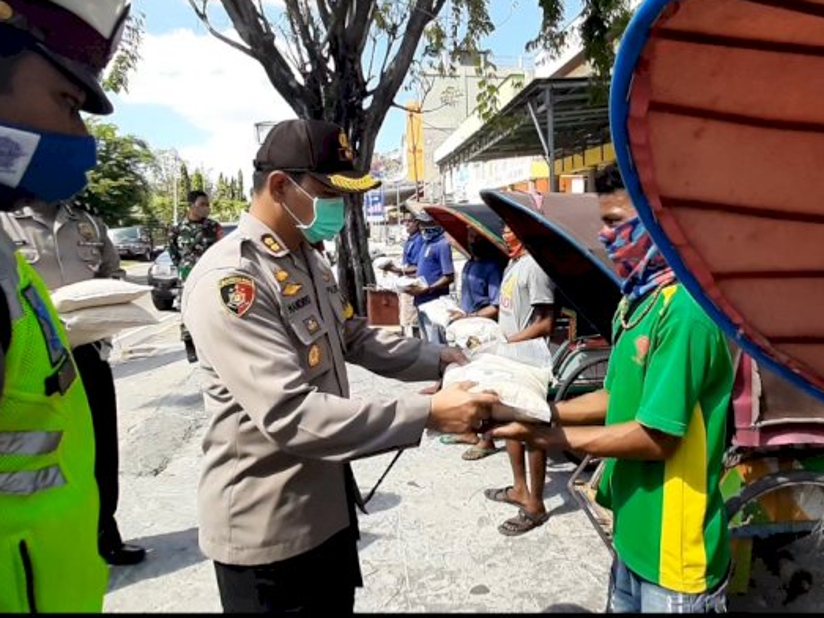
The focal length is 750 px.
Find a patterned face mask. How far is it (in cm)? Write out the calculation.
Location: (635, 259)
Opposite edges: (616, 226), (654, 289)
Span in pixels = √((654 - 616)² + (289 - 226)²) = 74 px
True span ≈ 18.4 cm
Depth = focal length × true span / span in pixels = 750 × 18.4 / 74 = 186.5 cm
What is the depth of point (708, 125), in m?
1.32
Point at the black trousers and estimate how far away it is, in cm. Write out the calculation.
Location: (103, 437)
Opposite edges: (93, 344), (112, 549)
Span in pixels = √((112 - 93)² + (549 - 344)²) = 206 px
True span ≈ 76.9 cm
Depth = focal length × true span / span in pixels = 750 × 76.9 / 206 = 280.0 cm
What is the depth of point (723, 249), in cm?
143.9
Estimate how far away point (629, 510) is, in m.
1.79
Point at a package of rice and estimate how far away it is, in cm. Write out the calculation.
Location: (508, 382)
Opposite edges: (452, 364), (545, 398)
Span in pixels = √((545 - 452)² + (398 - 364)²) = 99 px
True span ≈ 23.7 cm
Depth = focal length × true span / span in pixels = 750 × 23.7 / 99 = 179.5 cm
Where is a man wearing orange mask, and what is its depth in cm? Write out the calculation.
Location: (522, 325)
Opposite edges: (522, 243), (522, 533)
Span in pixels = 533 - 243 = 290 px
True span ≈ 146.9 cm
Depth = focal length × true span / span in pixels = 750 × 146.9 / 290 = 379.9 cm
